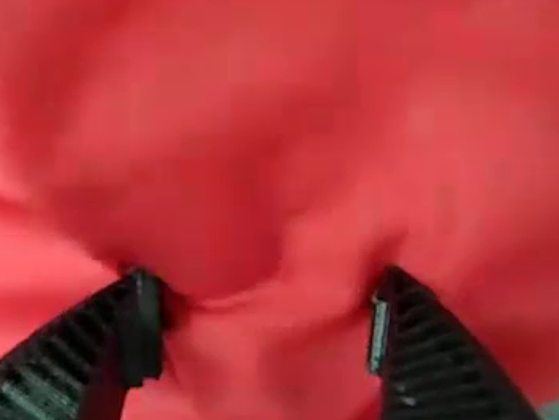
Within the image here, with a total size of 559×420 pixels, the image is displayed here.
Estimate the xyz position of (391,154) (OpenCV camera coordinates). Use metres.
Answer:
(0.021, -0.011, 0.140)

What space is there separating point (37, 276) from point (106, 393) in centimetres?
5.6

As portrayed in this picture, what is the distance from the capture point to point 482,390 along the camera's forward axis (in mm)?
102

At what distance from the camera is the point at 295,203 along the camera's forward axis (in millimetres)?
142

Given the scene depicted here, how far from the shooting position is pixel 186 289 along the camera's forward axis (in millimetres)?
144

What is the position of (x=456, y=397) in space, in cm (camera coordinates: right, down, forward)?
(2.3, 2.5, 10.0)

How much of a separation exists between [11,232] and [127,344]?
0.174 feet

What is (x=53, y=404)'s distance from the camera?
0.095 meters

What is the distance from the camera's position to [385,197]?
0.140 m

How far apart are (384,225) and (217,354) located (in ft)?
0.136

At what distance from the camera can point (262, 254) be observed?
0.143 metres

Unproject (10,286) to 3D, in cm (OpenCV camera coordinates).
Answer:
(-6.1, 1.7, 15.8)

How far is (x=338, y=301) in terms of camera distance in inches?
5.49

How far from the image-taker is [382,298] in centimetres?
12.6

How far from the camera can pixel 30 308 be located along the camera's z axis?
15.6 cm
